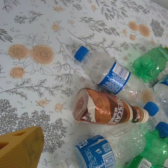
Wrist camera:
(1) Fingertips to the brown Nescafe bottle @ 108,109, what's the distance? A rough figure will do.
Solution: Something like 158 mm.
